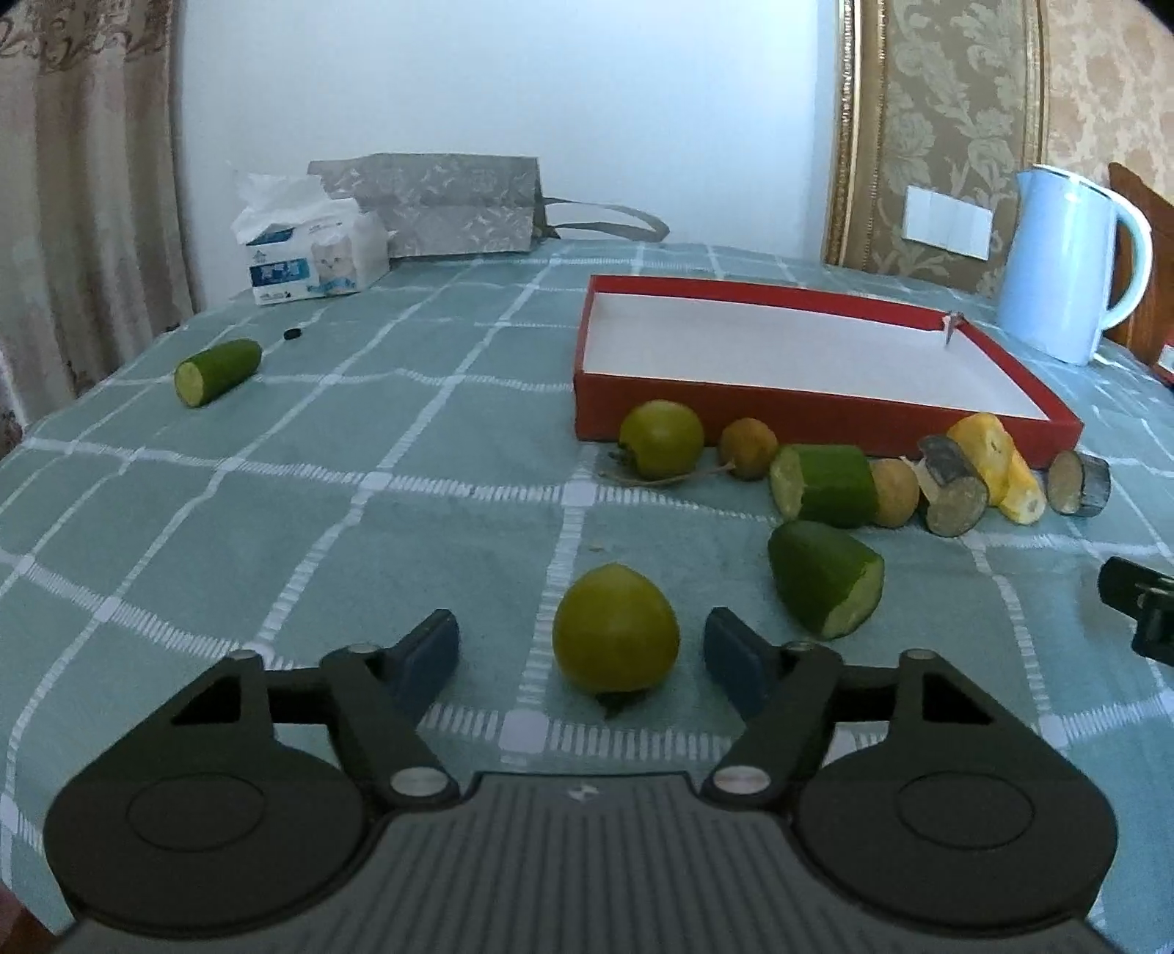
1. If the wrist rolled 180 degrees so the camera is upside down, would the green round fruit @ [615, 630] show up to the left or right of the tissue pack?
Left
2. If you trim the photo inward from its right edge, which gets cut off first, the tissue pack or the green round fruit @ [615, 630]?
The green round fruit
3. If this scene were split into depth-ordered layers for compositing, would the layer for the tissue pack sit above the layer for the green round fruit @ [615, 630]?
No
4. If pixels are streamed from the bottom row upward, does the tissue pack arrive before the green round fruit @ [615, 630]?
No
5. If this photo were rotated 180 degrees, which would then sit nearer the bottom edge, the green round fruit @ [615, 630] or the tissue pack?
The tissue pack
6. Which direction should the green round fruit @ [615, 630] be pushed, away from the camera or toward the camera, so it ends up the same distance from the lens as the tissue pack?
Away from the camera
